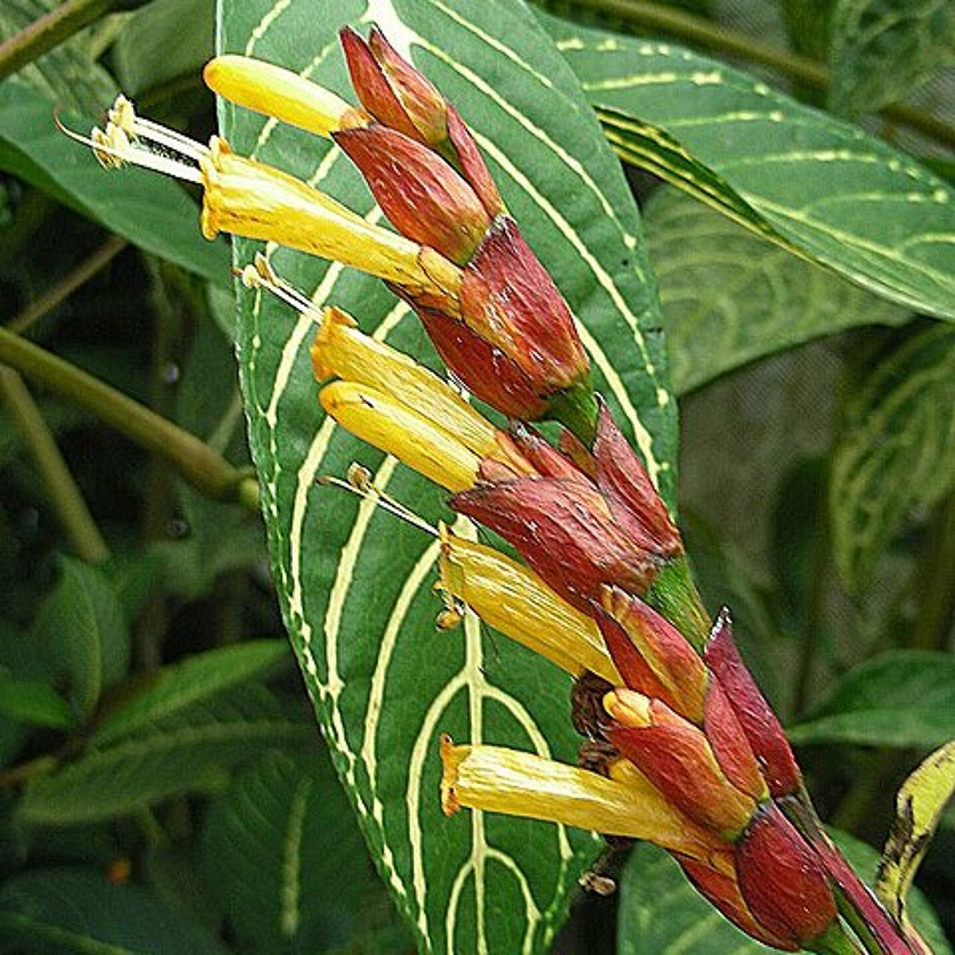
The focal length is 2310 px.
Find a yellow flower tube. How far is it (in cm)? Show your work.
Position in the image: (566, 798)
Opposite edges: (442, 763), (719, 842)
Span in pixels = √((719 - 442)² + (842 - 763)²) = 288 px
Real span ≈ 3.3 cm
Depth = focal length × real span / span in pixels = 2310 × 3.3 / 288 = 26.5 cm
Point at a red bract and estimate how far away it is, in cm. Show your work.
Position in the image: (577, 520)
Opposite edges: (482, 476), (671, 558)
Span in pixels = √((671 - 482)² + (558 - 476)²) = 206 px
Real span ≈ 2.3 cm
Depth = focal length × real span / span in pixels = 2310 × 2.3 / 206 = 25.8 cm
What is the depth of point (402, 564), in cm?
32.3
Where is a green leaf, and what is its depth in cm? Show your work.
Position in the image: (166, 759)
Opposite edges: (18, 814), (297, 711)
Span in pixels = √((297 - 18)² + (814 - 711)²) = 297 px
Real span ≈ 6.8 cm
Depth = focal length × real span / span in pixels = 2310 × 6.8 / 297 = 52.9 cm
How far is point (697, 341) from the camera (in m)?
0.491
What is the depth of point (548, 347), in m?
0.266
